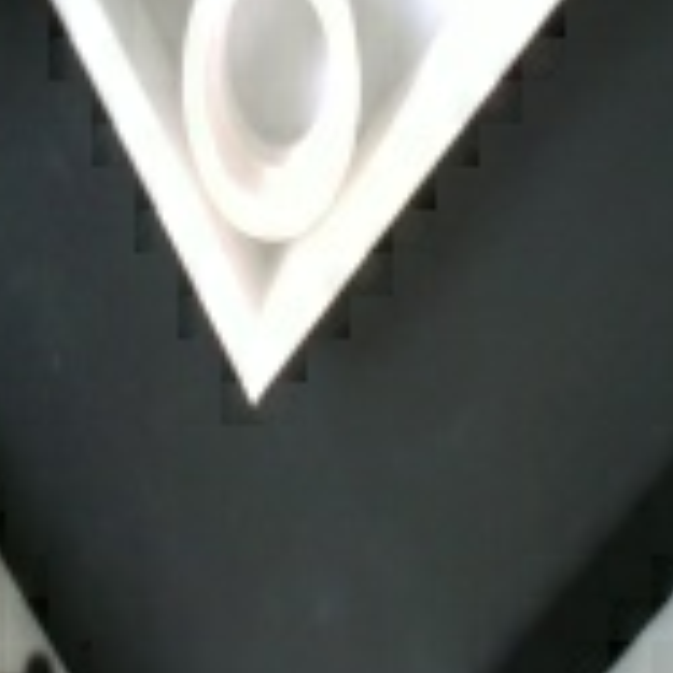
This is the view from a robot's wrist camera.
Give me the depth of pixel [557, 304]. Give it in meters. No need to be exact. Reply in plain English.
Close to 0.21 m.
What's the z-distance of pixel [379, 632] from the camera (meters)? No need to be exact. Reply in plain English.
I'd say 0.22 m.
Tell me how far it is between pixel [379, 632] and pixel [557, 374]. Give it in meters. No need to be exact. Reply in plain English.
Looks like 0.06 m.
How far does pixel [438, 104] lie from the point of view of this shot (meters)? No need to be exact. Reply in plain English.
Estimated at 0.18 m.
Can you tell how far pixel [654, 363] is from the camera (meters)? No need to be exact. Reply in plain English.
Roughly 0.21 m.
